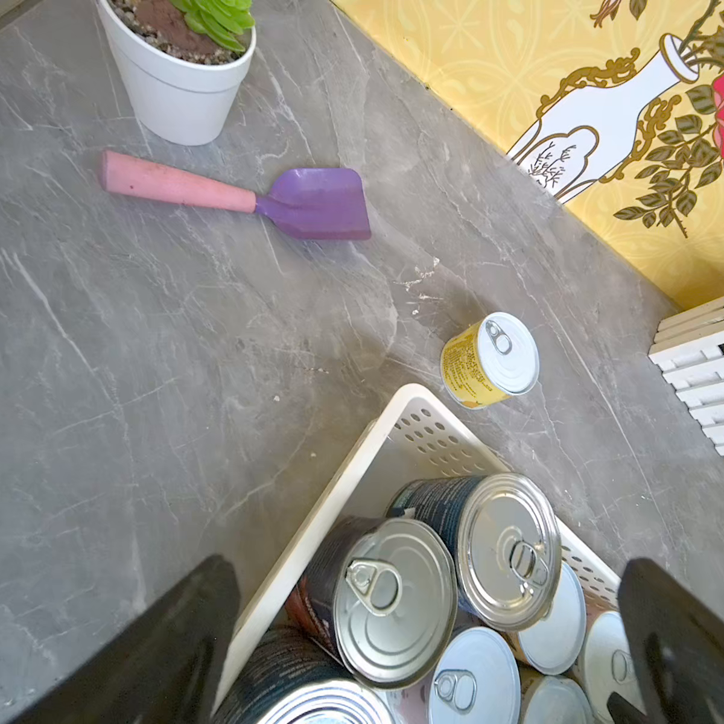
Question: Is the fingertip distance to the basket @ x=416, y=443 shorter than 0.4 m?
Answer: yes

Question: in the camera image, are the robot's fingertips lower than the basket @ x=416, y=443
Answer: yes

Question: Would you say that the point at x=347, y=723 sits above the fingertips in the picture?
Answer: no

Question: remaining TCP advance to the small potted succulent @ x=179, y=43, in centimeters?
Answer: 26.5 cm

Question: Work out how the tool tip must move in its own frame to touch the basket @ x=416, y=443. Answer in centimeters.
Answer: 0.4 cm left; 13.1 cm down; 20.9 cm forward

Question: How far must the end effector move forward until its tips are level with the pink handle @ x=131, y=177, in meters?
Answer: 0.236 m

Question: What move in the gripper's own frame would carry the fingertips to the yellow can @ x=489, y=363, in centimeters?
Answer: 6.0 cm right; 8.3 cm down; 25.3 cm forward

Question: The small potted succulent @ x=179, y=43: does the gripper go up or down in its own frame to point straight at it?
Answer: up

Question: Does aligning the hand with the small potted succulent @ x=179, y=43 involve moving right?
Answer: no

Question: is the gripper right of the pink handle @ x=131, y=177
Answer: yes

